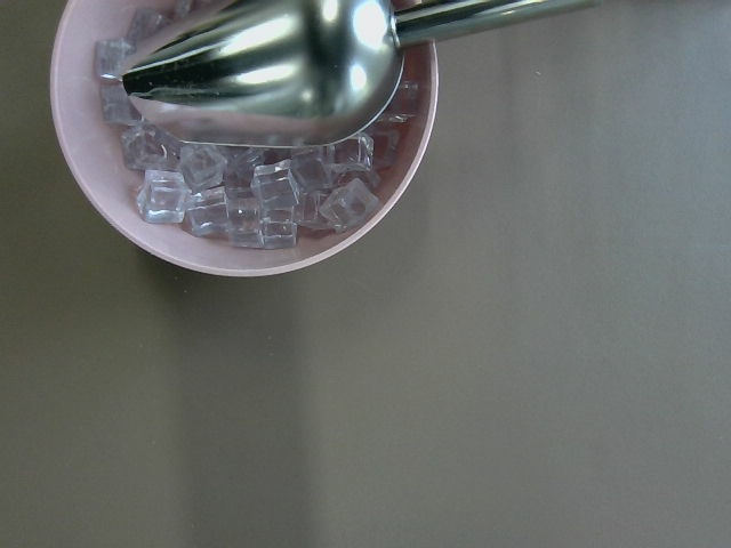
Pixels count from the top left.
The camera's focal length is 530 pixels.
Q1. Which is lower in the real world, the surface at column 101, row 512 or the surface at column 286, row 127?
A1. surface at column 101, row 512

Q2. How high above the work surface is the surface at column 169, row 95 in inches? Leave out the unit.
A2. 3.3

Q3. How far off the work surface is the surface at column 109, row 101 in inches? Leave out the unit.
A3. 2.5

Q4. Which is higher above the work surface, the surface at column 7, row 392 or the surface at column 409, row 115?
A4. surface at column 409, row 115

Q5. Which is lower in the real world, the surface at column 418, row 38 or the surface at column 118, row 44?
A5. surface at column 118, row 44

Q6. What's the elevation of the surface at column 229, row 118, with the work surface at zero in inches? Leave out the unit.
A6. 3.2

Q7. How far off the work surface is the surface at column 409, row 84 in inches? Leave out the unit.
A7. 2.6

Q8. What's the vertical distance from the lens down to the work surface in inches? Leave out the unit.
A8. 14.7

